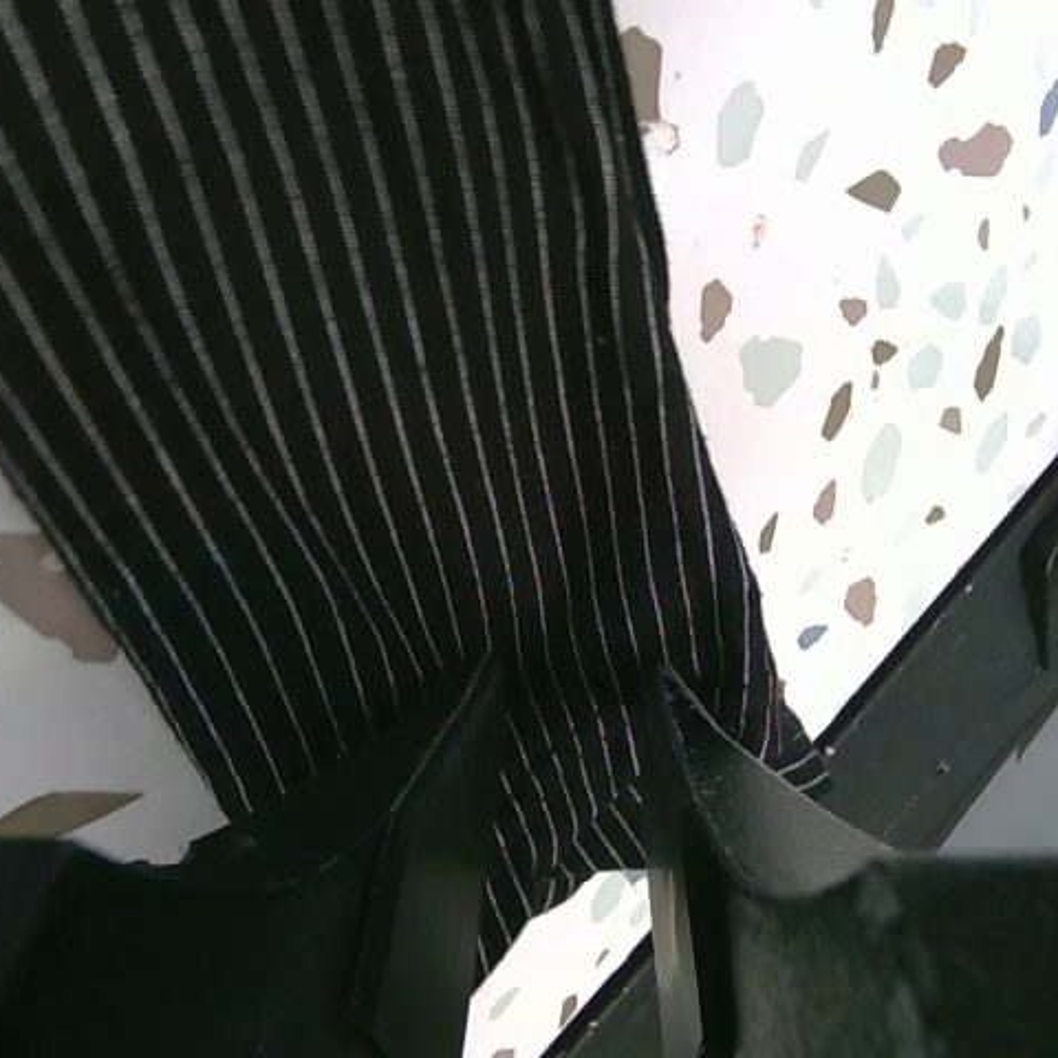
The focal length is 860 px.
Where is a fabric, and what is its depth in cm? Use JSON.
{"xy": [285, 285], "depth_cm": 10.6}
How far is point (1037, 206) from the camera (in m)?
0.224
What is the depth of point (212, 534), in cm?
11.0
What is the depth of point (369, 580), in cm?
12.8
